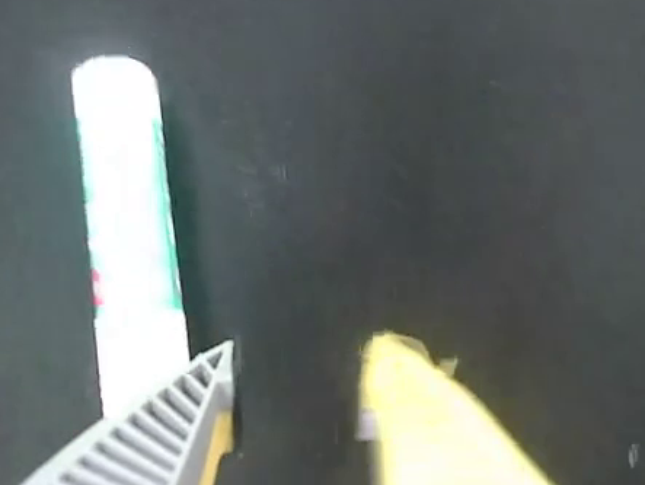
Could you estimate how far pixel (x=409, y=335) is from the camera?
~16.9 cm
Could you estimate how far the green label at (x=127, y=226) is from the camera?
~14.2 cm
Could you estimate how far pixel (x=217, y=225) is from the camera?
~16.3 cm
